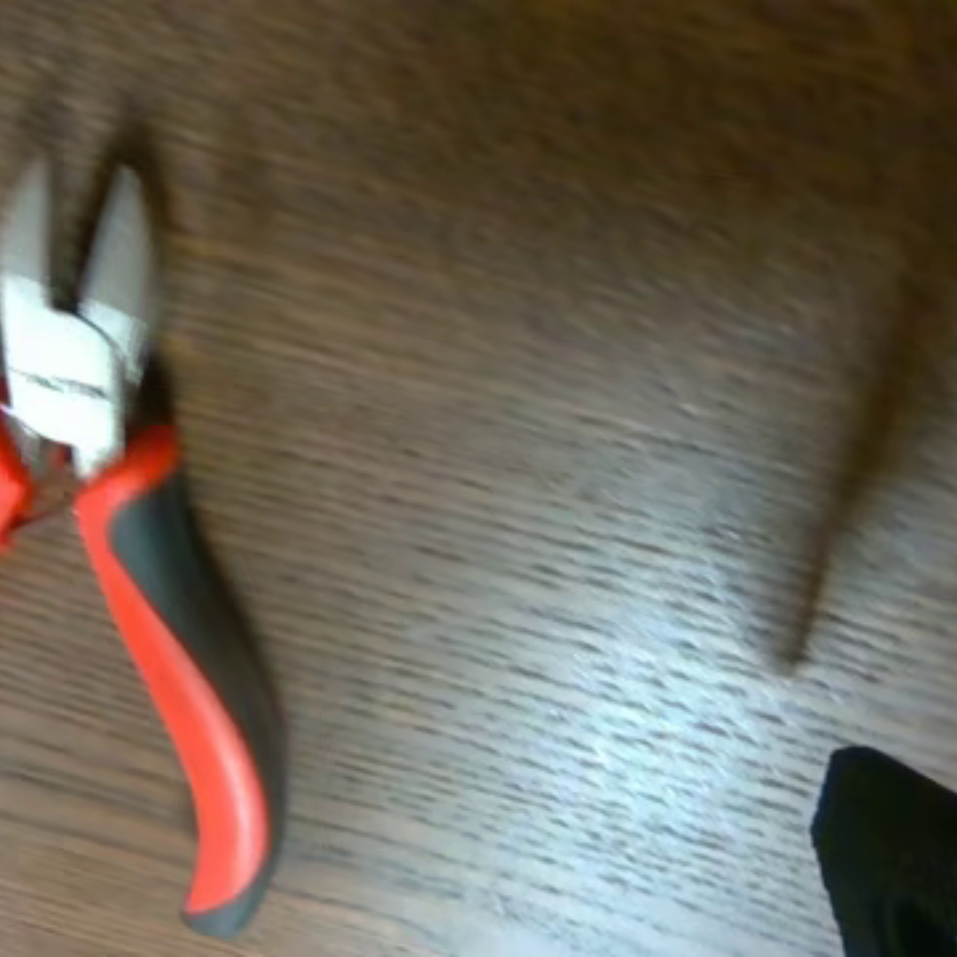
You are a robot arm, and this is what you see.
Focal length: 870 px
is it lined up with the pliers at (65,410) within 20 mm or not
1) Yes 2) No
2) No
Robot self-check: advance 30 mm in gripper direction; still short of the pliers at (65,410)?
1) No 2) Yes
1) No
